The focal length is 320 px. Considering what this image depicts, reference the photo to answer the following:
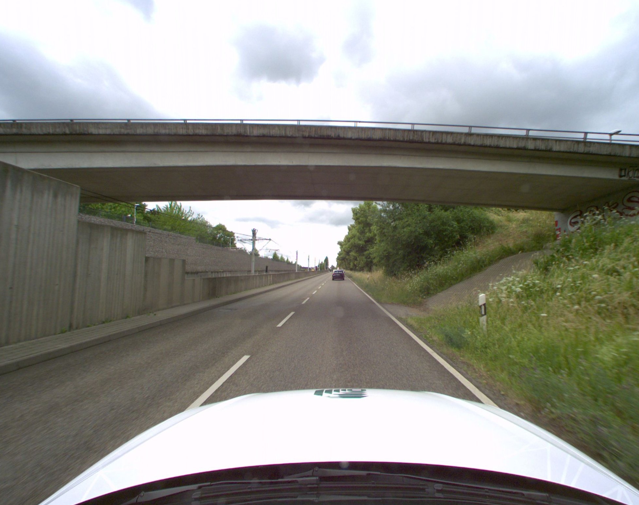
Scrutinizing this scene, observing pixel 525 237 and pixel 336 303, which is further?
pixel 525 237

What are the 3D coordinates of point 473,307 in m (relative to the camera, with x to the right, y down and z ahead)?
(3.55, 1.25, 7.05)

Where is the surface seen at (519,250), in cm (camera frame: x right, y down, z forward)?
(975, -7, 1497)

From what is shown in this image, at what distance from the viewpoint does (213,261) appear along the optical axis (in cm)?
4071

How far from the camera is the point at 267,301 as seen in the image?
15.6 meters

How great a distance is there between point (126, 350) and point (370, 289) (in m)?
16.0

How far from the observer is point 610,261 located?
6.38m

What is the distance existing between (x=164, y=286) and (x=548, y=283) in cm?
1160

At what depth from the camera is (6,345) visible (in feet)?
19.8

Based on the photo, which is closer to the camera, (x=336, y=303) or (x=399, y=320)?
(x=399, y=320)

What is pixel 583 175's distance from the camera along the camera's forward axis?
1041 centimetres

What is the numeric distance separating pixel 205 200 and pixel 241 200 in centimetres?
172

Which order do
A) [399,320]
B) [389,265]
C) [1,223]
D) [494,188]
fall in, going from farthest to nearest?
[389,265] > [494,188] > [399,320] > [1,223]

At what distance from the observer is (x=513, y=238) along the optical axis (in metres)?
17.3

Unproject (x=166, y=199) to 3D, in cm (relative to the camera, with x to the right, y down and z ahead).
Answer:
(-711, -243, 1555)

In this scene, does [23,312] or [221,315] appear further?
[221,315]

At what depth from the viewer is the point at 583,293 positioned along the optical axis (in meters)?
5.99

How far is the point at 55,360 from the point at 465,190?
44.7 ft

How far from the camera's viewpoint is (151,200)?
51.2 ft

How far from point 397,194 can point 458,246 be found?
9297 mm

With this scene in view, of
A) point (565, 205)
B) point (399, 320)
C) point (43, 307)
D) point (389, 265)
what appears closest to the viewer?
point (43, 307)

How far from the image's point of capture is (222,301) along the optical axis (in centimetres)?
1447

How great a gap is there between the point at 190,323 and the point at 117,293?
2.05m
